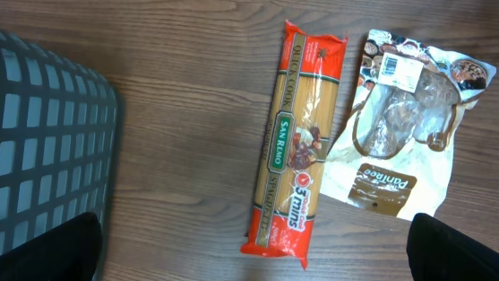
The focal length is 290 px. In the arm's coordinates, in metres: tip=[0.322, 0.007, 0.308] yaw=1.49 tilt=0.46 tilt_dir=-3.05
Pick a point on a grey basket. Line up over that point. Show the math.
Grey basket: at (40, 106)
Going straight down, the gripper lands at: (268, 152)
Gap right in the image ≈ -0.192 m
Gap up in the image ≈ 0.049 m
Image right, in the arm's axes = (cos(yaw), sin(yaw)) = (cos(1.49), sin(1.49)) = (0.081, 0.997)
Image up, in the arm's axes = (-sin(yaw), cos(yaw)) = (-0.997, 0.081)
Move = gap right · image right + gap up · image up = -0.192 · (0.081, 0.997) + 0.049 · (-0.997, 0.081) = (-0.064, -0.187) m
Target = tip + move = (0.322, 0.007) + (-0.064, -0.187) = (0.258, -0.180) m
Distance to move = √((-0.064)² + (-0.187)²) = 0.198 m
Lined up before moving (within 0.02 m)? 0.198 ≥ 0.02, so no
